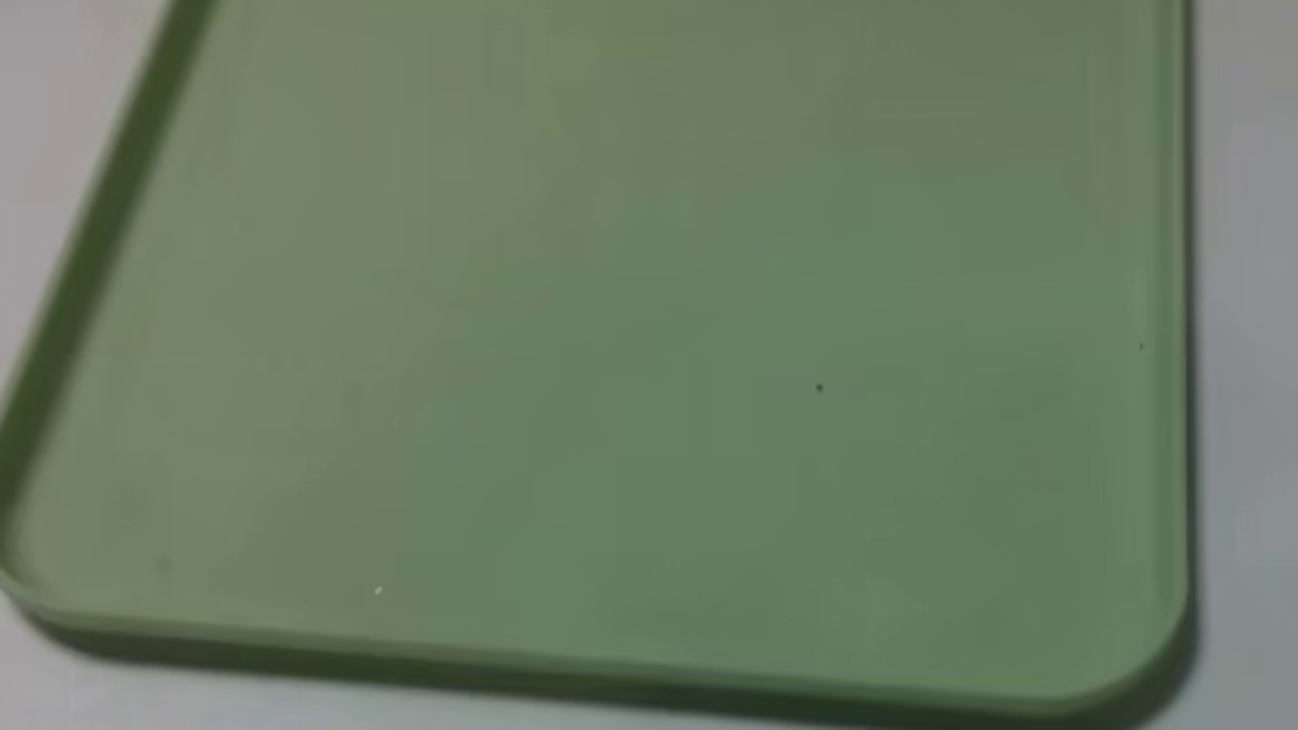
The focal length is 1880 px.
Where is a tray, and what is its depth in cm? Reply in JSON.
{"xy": [650, 262], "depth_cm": 44.9}
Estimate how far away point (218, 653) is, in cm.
38.8
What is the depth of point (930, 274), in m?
0.451
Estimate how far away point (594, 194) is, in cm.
46.1
